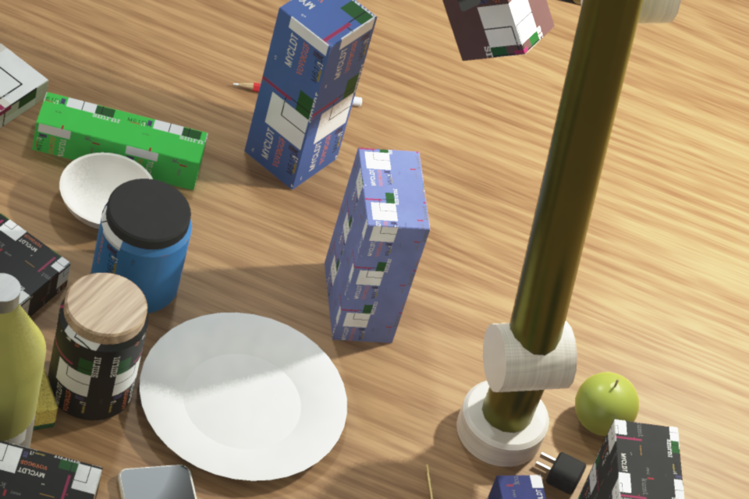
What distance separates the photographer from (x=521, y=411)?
241.8cm

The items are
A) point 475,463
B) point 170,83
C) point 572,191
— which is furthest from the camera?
point 170,83

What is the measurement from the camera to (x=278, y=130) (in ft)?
8.541

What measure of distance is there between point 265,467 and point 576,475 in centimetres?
29.9

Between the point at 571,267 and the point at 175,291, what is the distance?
41.8 cm

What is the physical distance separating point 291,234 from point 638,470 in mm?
502

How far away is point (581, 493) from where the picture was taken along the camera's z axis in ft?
7.842

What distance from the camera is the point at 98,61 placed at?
8.866 feet

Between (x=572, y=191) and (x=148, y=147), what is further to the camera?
(x=148, y=147)

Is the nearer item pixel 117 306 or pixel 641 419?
pixel 117 306

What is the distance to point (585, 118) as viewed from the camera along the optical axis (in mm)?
2209

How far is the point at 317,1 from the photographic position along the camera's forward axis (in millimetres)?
2520

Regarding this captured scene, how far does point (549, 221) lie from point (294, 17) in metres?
0.380

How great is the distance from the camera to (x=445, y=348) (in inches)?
100.05

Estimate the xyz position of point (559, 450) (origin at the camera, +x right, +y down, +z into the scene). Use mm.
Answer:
(181, 196, 2486)

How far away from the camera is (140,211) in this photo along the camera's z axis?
7.961 ft

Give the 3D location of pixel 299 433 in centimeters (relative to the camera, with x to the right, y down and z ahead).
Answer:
(-7.2, 17.6, 242.6)
